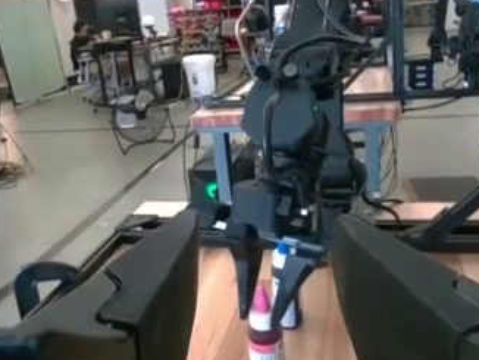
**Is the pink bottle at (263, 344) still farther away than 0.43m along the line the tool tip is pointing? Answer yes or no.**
No

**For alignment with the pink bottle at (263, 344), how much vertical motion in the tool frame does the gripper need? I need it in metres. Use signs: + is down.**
+0.28

